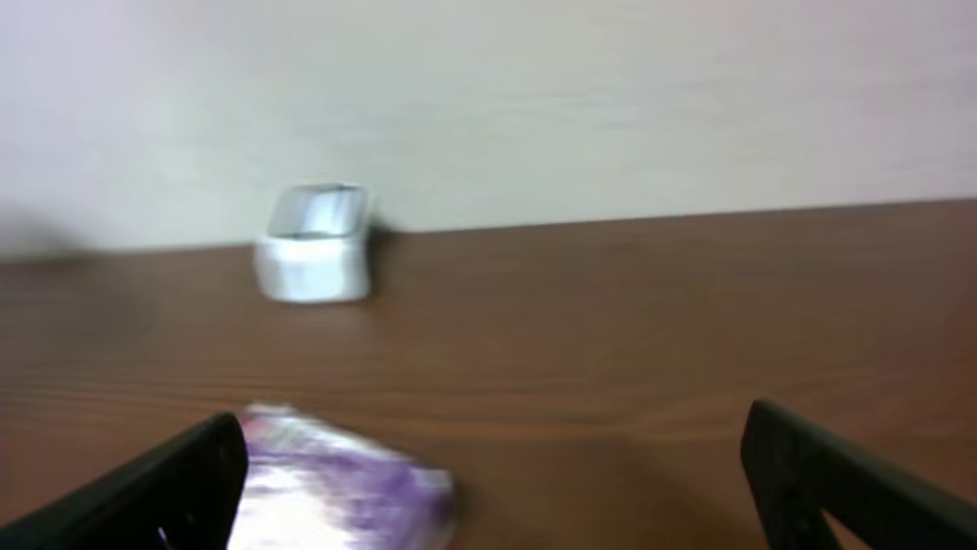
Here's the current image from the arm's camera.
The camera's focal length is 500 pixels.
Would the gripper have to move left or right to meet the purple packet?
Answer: Left.
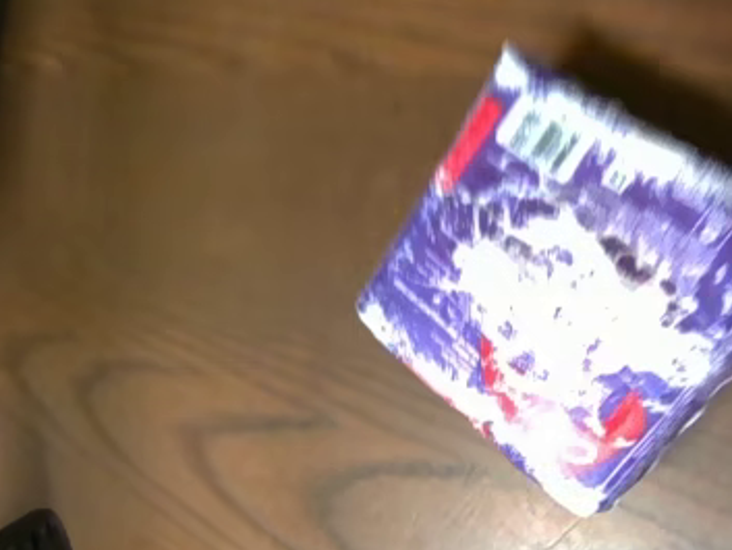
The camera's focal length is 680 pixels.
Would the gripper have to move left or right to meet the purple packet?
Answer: Right.
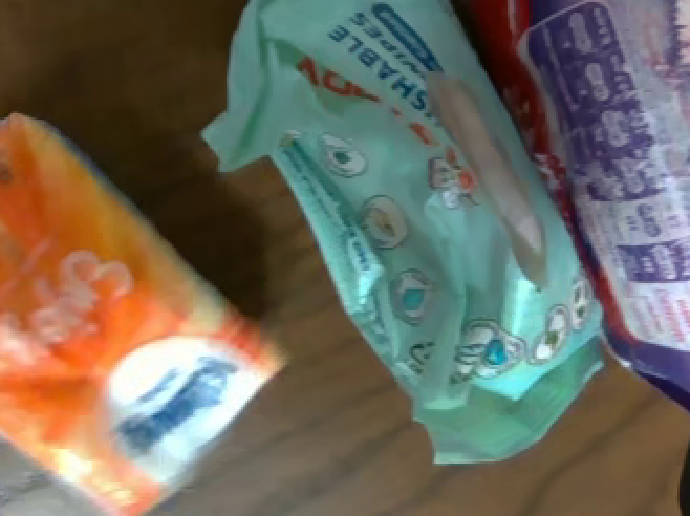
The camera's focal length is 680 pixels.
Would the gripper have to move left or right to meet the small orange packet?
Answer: Left.
